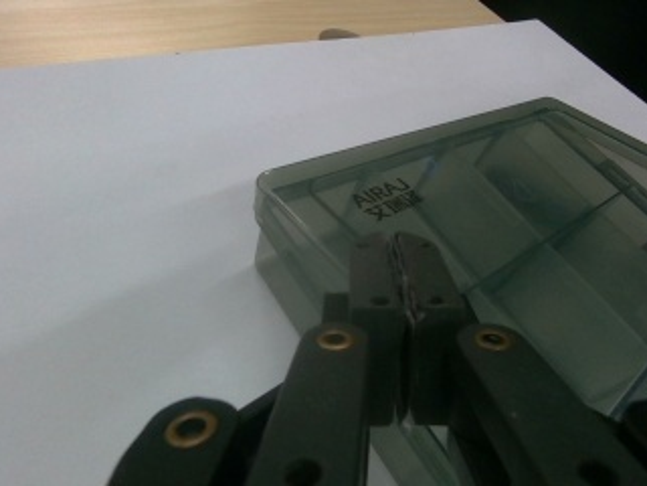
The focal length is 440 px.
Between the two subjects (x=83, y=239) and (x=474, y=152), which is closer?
(x=83, y=239)

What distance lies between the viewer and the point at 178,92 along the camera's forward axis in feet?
0.77

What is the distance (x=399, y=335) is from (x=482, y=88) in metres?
0.31

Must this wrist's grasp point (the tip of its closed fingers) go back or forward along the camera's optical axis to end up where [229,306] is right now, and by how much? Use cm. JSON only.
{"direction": "forward", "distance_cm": 5.6}

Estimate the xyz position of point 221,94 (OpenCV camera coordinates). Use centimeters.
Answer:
(-5.6, -8.2, 24.4)

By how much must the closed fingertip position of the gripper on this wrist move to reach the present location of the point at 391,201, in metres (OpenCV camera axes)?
(0.012, -0.025, 0.067)

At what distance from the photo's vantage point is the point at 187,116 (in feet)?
0.74

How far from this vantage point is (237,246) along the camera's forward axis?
7.34 inches

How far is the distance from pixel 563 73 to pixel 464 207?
0.29m

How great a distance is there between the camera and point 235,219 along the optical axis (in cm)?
19.4

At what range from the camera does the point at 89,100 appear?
8.44 inches

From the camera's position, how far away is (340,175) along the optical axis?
17.0 centimetres

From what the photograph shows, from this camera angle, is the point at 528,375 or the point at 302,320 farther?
the point at 302,320

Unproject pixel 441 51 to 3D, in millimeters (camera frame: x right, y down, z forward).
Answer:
(97, -157, 354)

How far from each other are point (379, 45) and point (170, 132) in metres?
0.19

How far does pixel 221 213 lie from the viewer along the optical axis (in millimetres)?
194

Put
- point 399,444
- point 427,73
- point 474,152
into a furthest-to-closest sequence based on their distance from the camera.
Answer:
point 427,73 → point 474,152 → point 399,444

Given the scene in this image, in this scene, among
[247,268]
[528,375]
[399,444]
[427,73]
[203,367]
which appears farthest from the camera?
[427,73]

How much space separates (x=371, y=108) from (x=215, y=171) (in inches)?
4.58

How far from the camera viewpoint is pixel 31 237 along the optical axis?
16.5cm

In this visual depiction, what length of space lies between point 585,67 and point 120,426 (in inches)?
18.94

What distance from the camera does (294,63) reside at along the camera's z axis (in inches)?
11.10

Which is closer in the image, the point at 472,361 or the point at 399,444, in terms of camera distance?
the point at 472,361

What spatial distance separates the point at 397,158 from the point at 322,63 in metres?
0.14

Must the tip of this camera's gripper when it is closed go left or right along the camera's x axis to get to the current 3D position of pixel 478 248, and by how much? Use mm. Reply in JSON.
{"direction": "right", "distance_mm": 47}

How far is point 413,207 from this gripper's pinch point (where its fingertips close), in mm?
73

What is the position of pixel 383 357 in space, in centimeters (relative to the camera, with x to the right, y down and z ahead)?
(1.0, 1.9, 7.5)
